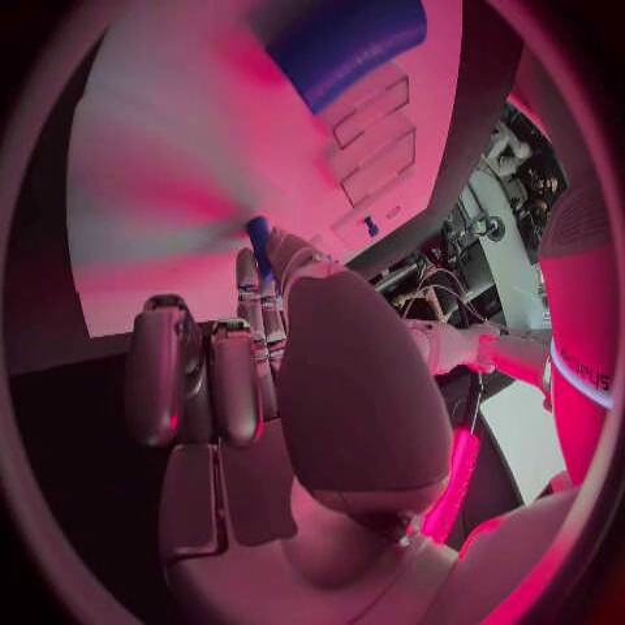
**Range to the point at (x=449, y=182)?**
around 22.3 cm

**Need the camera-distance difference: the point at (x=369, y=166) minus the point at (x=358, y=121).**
around 3.1 cm

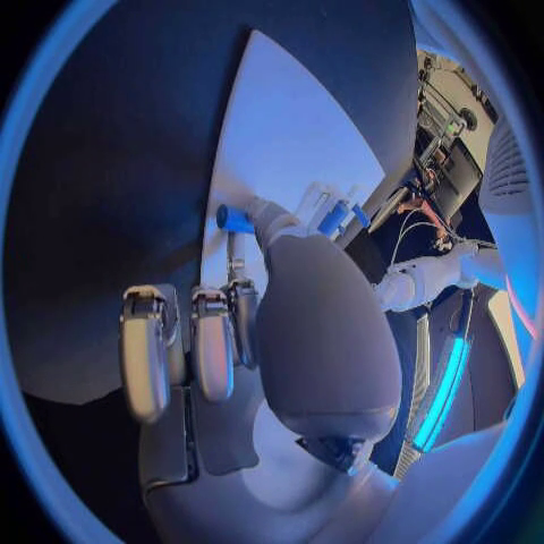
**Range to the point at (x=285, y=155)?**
around 10.0 cm

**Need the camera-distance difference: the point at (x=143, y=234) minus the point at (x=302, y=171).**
around -4.9 cm

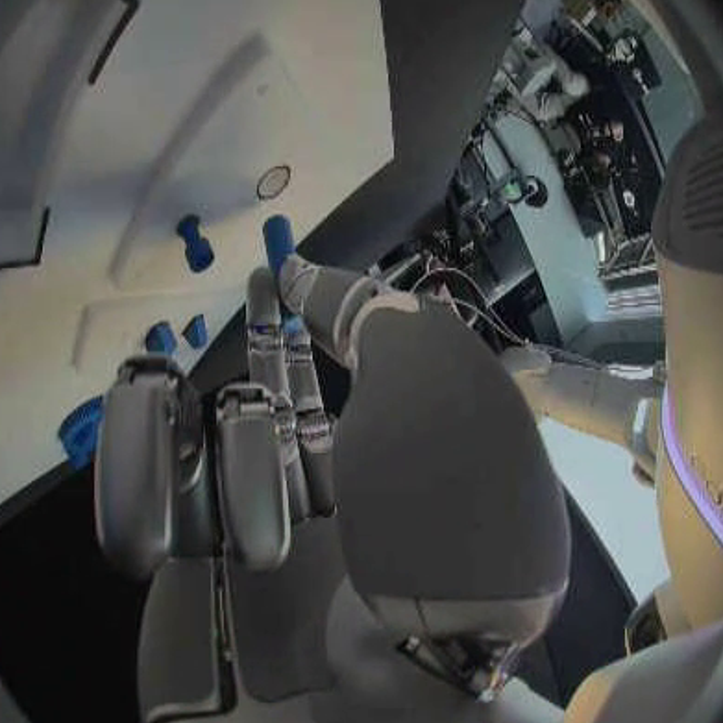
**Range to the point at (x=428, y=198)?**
around 40.7 cm

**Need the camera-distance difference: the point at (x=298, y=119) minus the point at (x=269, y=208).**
around -4.2 cm

